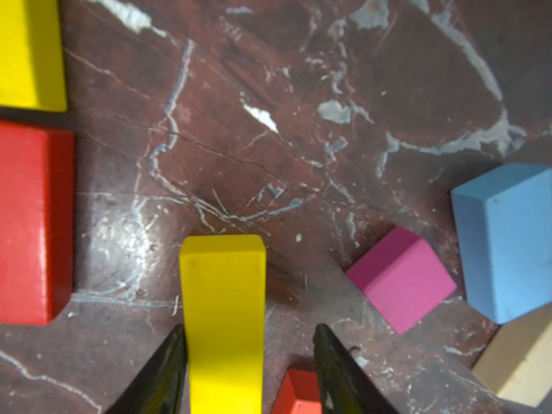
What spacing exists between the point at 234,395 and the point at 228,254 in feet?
0.184

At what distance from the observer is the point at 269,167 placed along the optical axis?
89 mm

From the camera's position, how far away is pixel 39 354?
8.7 centimetres

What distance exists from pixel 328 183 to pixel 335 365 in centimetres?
5.9

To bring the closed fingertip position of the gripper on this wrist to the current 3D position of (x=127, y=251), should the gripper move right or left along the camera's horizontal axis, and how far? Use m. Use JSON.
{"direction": "left", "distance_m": 0.047}

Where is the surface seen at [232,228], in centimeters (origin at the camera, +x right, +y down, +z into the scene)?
(-1.8, 0.8, 9.2)

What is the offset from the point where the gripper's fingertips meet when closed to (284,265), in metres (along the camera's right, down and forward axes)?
(0.014, -0.026, 0.007)

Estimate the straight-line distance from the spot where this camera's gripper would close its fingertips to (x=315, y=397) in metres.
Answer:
0.044

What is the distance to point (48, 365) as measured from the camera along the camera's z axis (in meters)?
0.089

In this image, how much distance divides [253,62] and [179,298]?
0.090 meters

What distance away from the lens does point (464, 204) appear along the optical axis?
0.106 m

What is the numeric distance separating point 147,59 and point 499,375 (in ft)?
0.686

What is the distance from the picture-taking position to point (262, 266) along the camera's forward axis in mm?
81

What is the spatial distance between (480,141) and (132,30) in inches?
5.42

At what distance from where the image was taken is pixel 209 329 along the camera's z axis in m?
0.082

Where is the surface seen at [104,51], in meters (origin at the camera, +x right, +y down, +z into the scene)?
(-0.054, -0.046, 0.067)

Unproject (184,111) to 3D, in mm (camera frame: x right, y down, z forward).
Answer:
(-32, -31, 77)

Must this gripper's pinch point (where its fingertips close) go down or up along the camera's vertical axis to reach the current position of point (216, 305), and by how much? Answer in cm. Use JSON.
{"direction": "up", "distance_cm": 1.7}

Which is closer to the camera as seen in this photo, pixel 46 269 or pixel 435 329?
pixel 46 269

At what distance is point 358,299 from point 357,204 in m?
0.044

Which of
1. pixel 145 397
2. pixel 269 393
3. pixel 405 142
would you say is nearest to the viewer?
pixel 145 397

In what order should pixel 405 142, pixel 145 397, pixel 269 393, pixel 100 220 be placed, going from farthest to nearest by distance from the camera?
pixel 269 393 > pixel 405 142 > pixel 100 220 > pixel 145 397

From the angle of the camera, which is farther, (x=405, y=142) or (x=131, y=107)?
(x=405, y=142)

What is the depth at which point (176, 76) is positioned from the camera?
0.074m

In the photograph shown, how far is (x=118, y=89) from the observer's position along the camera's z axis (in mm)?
70

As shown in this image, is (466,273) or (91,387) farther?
(466,273)

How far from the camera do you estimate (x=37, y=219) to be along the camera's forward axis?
0.203ft
